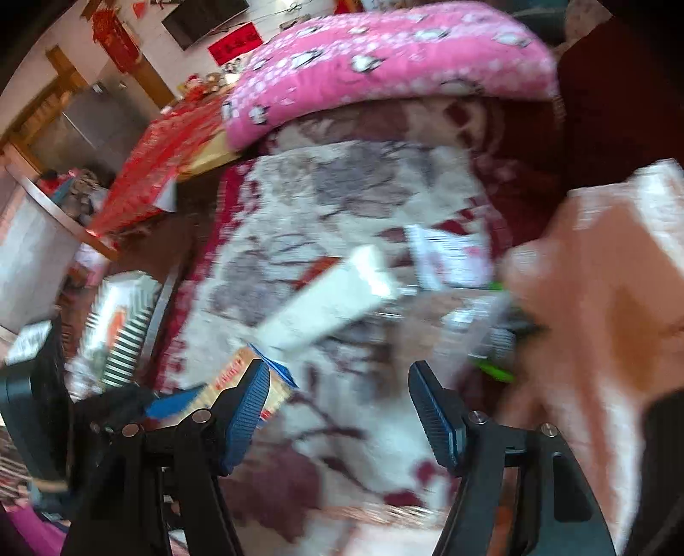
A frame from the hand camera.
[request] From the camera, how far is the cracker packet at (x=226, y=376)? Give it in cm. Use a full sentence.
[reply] Along the camera's viewing axis, the cracker packet at (x=226, y=376) is 17.6 cm out.
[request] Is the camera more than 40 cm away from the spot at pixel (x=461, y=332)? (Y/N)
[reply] N.
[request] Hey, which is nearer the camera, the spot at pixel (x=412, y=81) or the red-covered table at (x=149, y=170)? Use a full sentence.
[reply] The nearer to the camera, of the spot at pixel (x=412, y=81) and the red-covered table at (x=149, y=170), is the spot at pixel (x=412, y=81).
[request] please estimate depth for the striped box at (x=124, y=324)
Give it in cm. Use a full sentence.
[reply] Along the camera's viewing axis, the striped box at (x=124, y=324) is 28.1 cm out.
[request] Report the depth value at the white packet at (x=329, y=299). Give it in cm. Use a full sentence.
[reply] The scene depth at the white packet at (x=329, y=299) is 20.0 cm.
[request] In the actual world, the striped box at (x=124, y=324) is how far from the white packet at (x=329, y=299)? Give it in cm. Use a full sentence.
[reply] The distance of the striped box at (x=124, y=324) from the white packet at (x=329, y=299) is about 30.9 cm.
